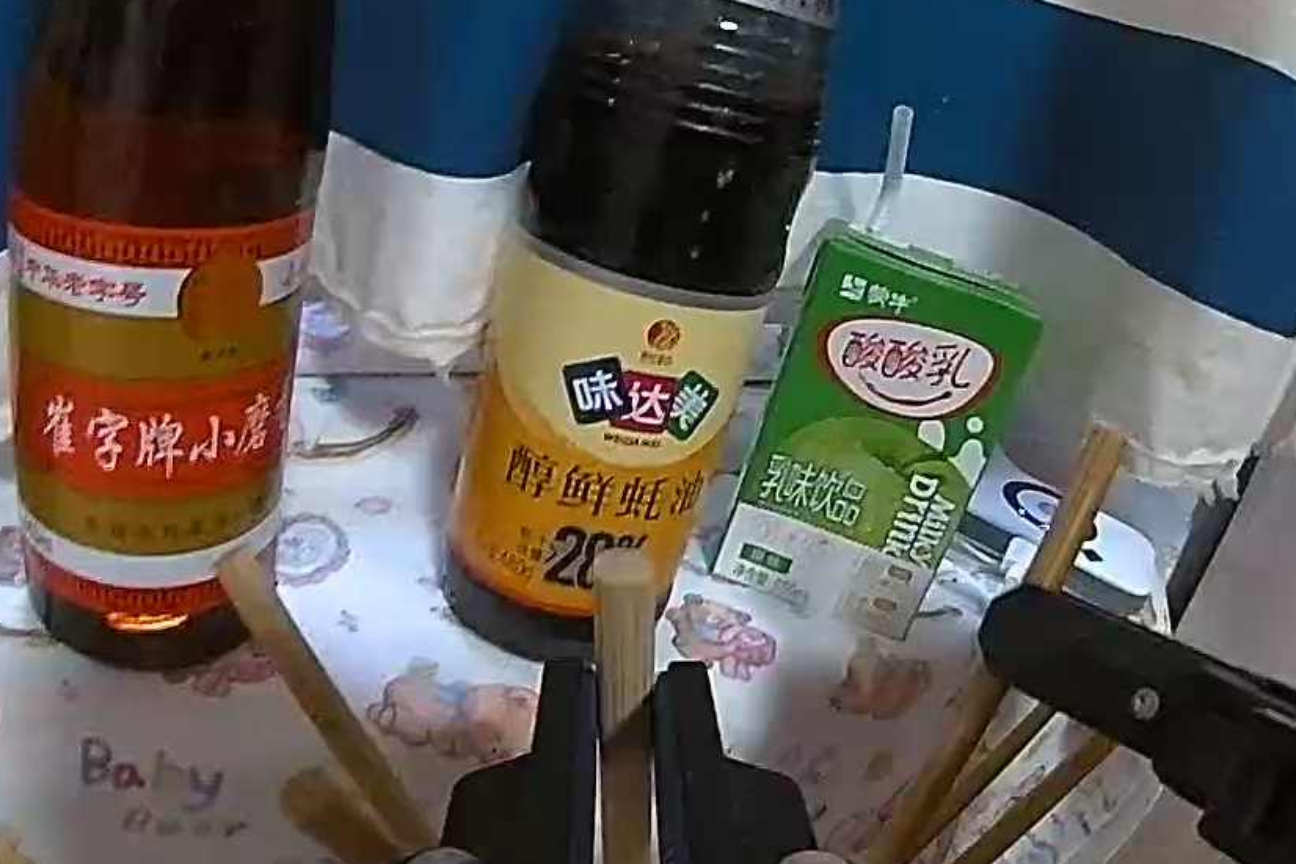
Question: is the red-capped bottle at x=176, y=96 down or up from the green box at x=909, y=358 in the photo? one word answer
Answer: Up.

Question: Does the green box at x=909, y=358 measure less than 9 cm in width? Yes or no?
Answer: Yes.

Question: The red-capped bottle: which way does the green box at x=909, y=358 have to move to get there, right or left?
Answer: Left.

Question: which direction in depth does the red-capped bottle travel to get to the green box at x=909, y=358: farther from the camera or closer to it?
Answer: Farther.

